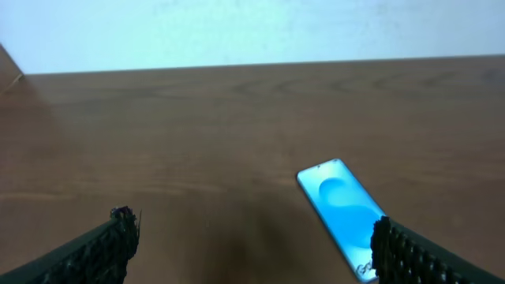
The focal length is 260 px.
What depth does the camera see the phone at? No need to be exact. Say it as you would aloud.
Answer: three hundred twenty millimetres
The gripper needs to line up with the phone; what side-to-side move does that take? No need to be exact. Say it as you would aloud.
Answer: right: one hundred twenty millimetres
